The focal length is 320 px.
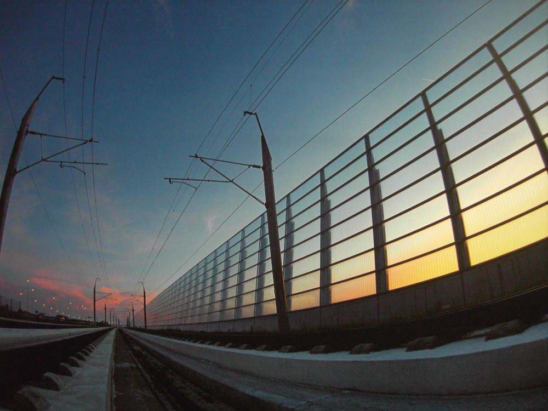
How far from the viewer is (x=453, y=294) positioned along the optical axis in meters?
7.03

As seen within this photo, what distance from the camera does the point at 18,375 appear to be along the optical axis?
2.67m

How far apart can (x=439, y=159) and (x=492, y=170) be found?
5.09 ft

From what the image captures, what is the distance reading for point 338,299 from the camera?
10.9m

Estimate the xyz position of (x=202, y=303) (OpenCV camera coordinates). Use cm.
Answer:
(-718, 988, 3177)

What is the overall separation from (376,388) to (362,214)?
25.5 feet

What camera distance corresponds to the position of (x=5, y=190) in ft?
37.0

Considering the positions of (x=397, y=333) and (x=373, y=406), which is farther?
(x=397, y=333)

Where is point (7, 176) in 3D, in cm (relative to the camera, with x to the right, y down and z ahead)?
(-987, -109, 1173)

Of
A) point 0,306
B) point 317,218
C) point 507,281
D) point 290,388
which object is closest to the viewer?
point 290,388

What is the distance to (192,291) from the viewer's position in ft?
124

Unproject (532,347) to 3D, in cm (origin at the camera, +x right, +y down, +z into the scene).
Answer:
(189, 104, 232)

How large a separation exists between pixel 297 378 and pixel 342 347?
1.65 metres

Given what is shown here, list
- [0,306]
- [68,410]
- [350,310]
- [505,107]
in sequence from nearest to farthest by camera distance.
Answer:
[68,410]
[505,107]
[350,310]
[0,306]

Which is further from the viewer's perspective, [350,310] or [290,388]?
[350,310]

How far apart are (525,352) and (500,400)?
404mm

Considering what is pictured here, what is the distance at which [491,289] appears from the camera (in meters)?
6.17

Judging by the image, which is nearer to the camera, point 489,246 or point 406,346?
point 406,346

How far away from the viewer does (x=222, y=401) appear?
499 cm

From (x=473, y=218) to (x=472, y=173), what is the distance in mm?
1110

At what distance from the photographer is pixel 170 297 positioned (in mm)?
53188

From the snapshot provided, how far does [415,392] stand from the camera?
3059mm

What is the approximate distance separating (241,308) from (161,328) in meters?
43.7
